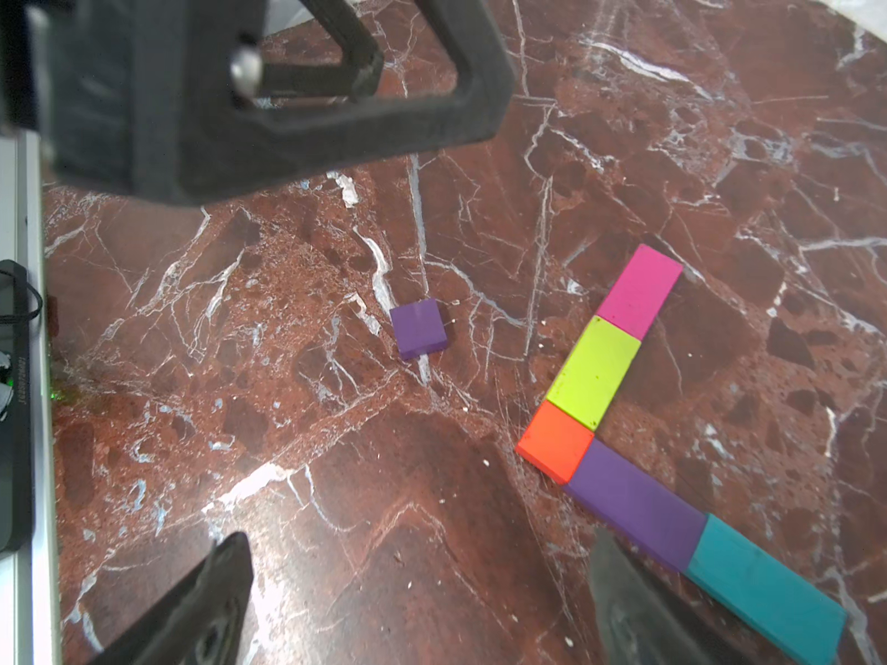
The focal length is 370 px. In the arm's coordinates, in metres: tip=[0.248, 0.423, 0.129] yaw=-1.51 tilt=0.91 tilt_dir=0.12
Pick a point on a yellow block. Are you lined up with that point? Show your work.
Yellow block: pixel (587, 382)
Where the gripper would land if lowered vertically: (435, 537)
Offset right in the picture: about 0.087 m
Offset up in the picture: about 0.075 m
Picture right, in the arm's axes = (cos(yaw), sin(yaw)) = (cos(-1.51), sin(-1.51)) = (0.061, -0.998)
Picture up, in the arm's axes = (-sin(yaw), cos(yaw)) = (0.998, 0.061)
Move = offset right * picture right + offset up * picture up = 0.087 * (0.061, -0.998) + 0.075 * (0.998, 0.061) = (0.080, -0.082) m
Goal = tip + move = (0.248, 0.423) + (0.080, -0.082) = (0.328, 0.341) m
Distance to move = sqrt(0.080^2 + (-0.082)^2) = 0.115 m
Lined up (within 0.02 m)? 0.115 >= 0.02, so no
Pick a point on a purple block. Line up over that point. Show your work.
Purple block: pixel (616, 490)
Where the gripper would land if lowered vertically: (435, 537)
Offset right in the picture: about 0.092 m
Offset up in the picture: about 0.021 m
Picture right, in the arm's axes = (cos(yaw), sin(yaw)) = (cos(-1.51), sin(-1.51)) = (0.061, -0.998)
Picture up, in the arm's axes = (-sin(yaw), cos(yaw)) = (0.998, 0.061)
Move = offset right * picture right + offset up * picture up = 0.092 * (0.061, -0.998) + 0.021 * (0.998, 0.061) = (0.027, -0.091) m
Goal = tip + move = (0.248, 0.423) + (0.027, -0.091) = (0.275, 0.332) m
Distance to move = sqrt(0.027^2 + (-0.091)^2) = 0.095 m
Already lined up (within 0.02 m)? 0.095 >= 0.02, so no
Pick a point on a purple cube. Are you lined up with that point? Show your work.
Purple cube: pixel (417, 320)
Where the gripper would land if lowered vertically: (435, 537)
Offset right in the picture: about -0.010 m
Offset up in the picture: about 0.113 m
Picture right, in the arm's axes = (cos(yaw), sin(yaw)) = (cos(-1.51), sin(-1.51)) = (0.061, -0.998)
Picture up, in the arm's axes = (-sin(yaw), cos(yaw)) = (0.998, 0.061)
Move = offset right * picture right + offset up * picture up = -0.010 * (0.061, -0.998) + 0.113 * (0.998, 0.061) = (0.112, 0.017) m
Goal = tip + move = (0.248, 0.423) + (0.112, 0.017) = (0.360, 0.440) m
Distance to move = sqrt(0.112^2 + 0.017^2) = 0.113 m
Lined up (within 0.02 m)? 0.113 >= 0.02, so no
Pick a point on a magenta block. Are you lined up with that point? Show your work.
Magenta block: pixel (635, 298)
Where the gripper would land if lowered vertically: (435, 537)
Offset right in the picture: about 0.124 m
Offset up in the picture: about 0.124 m
Picture right, in the arm's axes = (cos(yaw), sin(yaw)) = (cos(-1.51), sin(-1.51)) = (0.061, -0.998)
Picture up, in the arm's axes = (-sin(yaw), cos(yaw)) = (0.998, 0.061)
Move = offset right * picture right + offset up * picture up = 0.124 * (0.061, -0.998) + 0.124 * (0.998, 0.061) = (0.131, -0.116) m
Goal = tip + move = (0.248, 0.423) + (0.131, -0.116) = (0.379, 0.307) m
Distance to move = sqrt(0.131^2 + (-0.116)^2) = 0.175 m
Lined up (within 0.02 m)? 0.175 >= 0.02, so no
